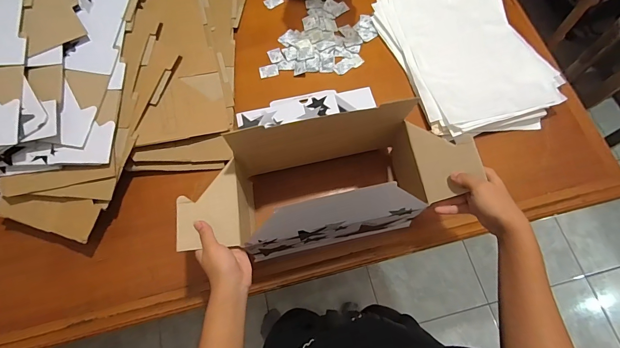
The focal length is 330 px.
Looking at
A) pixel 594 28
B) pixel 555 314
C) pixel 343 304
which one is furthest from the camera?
pixel 594 28

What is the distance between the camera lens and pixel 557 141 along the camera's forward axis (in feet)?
2.18

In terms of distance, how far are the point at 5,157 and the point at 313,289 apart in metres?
1.02

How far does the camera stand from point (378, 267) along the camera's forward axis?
4.324ft

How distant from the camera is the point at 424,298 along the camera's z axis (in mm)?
1285

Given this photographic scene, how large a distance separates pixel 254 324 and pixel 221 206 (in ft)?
2.94

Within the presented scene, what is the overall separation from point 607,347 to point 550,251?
0.37 metres

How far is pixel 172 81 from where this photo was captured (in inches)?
25.93

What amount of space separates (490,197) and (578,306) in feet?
4.14

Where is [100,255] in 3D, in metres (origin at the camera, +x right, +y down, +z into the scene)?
(-0.373, 0.145, 0.596)

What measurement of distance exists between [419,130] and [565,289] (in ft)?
4.08

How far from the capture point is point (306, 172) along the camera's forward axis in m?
0.63

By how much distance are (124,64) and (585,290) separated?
1698mm

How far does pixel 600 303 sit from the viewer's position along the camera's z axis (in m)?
1.29

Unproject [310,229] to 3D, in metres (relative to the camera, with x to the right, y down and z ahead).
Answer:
(0.000, 0.079, 0.476)

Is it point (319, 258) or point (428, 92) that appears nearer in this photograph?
point (319, 258)

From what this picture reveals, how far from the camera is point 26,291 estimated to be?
0.57 metres

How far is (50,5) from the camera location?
2.044ft

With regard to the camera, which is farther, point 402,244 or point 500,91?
point 500,91

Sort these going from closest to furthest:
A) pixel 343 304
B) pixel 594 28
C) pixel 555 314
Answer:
pixel 555 314
pixel 343 304
pixel 594 28

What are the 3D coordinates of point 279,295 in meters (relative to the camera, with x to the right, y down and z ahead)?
(-0.116, 0.459, 1.262)

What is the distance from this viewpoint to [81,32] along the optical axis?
0.63m

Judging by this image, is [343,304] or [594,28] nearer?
[343,304]
